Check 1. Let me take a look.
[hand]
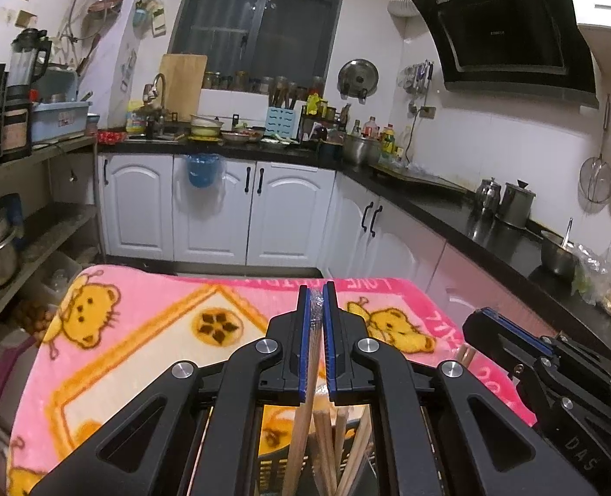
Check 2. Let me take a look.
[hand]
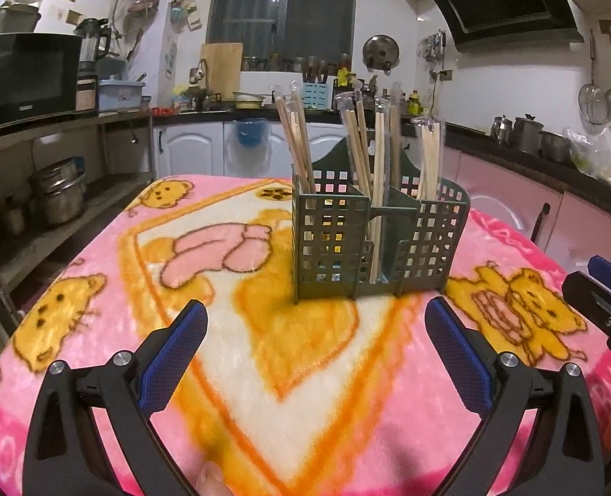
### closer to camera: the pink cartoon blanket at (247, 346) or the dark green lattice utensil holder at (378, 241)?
It's the pink cartoon blanket.

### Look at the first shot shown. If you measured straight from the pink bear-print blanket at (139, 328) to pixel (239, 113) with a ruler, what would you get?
It's about 61.7 inches.

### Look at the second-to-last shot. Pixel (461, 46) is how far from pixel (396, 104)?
Roughly 32.1 inches in a straight line.

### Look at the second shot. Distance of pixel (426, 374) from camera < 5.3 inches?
no

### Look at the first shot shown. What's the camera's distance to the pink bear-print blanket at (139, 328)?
Approximately 14.6 inches.

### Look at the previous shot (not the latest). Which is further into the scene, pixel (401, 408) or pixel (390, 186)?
Pixel (390, 186), I'd say.

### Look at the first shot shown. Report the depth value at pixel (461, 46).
The depth is 33.6 inches.

